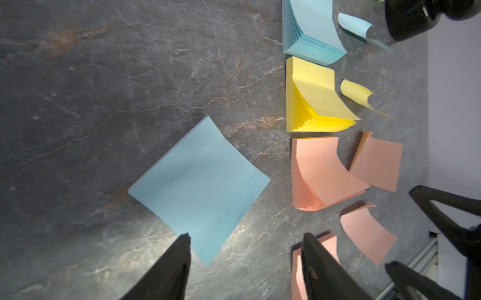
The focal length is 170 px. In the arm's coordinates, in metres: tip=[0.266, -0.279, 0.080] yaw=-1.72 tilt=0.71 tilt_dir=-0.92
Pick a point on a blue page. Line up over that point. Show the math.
Blue page: pixel (201, 188)
Where the gripper would land: (212, 216)
Error right in the picture ~ -0.009 m
Error up in the picture ~ 0.022 m
Picture right, in the arm's axes = (cos(yaw), sin(yaw)) = (cos(-1.72), sin(-1.72)) = (-0.149, -0.989)
Picture up, in the arm's axes = (-sin(yaw), cos(yaw)) = (0.989, -0.149)
Move = error right * picture right + error up * picture up = -0.009 * (-0.149, -0.989) + 0.022 * (0.989, -0.149) = (0.023, 0.006) m
New position = tip + move = (0.266, -0.279) + (0.023, 0.006) = (0.289, -0.273) m
Distance to move = sqrt(0.023**2 + 0.006**2) = 0.024 m
Lined up before the move (within 0.02 m)? 0.024 >= 0.02, so no
